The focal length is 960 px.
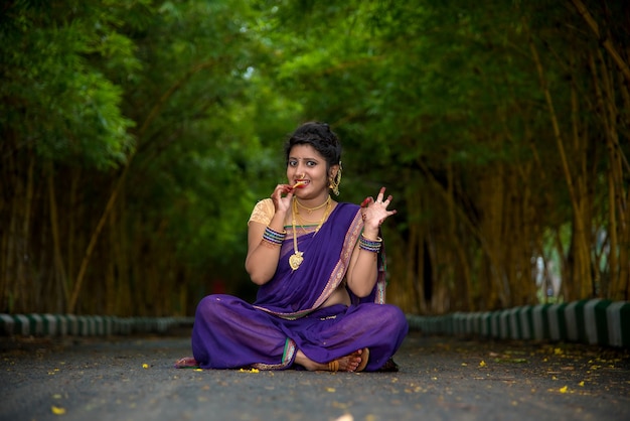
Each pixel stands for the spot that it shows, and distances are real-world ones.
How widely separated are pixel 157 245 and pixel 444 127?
48.6ft

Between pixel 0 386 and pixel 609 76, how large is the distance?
602 cm

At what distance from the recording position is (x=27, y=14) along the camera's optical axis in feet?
28.2

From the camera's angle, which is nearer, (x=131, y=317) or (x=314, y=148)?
(x=314, y=148)

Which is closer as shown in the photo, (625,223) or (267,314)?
(267,314)

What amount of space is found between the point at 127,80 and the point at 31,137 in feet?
7.83

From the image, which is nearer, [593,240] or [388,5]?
[388,5]

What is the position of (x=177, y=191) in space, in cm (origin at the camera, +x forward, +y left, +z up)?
(2081, 298, 40)

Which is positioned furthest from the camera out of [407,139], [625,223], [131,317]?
[131,317]

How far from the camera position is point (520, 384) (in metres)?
4.66

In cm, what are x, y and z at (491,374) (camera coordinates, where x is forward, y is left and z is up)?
(549, -101, -94)

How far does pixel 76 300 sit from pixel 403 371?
38.9ft

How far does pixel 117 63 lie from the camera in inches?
470

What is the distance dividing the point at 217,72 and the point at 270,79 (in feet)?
2.92

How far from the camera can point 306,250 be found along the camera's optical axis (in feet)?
18.3

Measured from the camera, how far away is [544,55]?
10.1m

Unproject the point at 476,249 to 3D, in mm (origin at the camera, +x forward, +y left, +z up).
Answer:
(18703, -3152, -756)

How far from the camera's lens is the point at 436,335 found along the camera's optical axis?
589 inches

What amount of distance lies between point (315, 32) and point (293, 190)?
259 inches

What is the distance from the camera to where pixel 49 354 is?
8.25 m

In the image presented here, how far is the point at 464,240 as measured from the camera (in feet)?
58.3

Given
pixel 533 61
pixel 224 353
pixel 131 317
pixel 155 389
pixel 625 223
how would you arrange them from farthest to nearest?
pixel 131 317, pixel 533 61, pixel 625 223, pixel 224 353, pixel 155 389

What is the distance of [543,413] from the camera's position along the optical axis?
11.2 feet
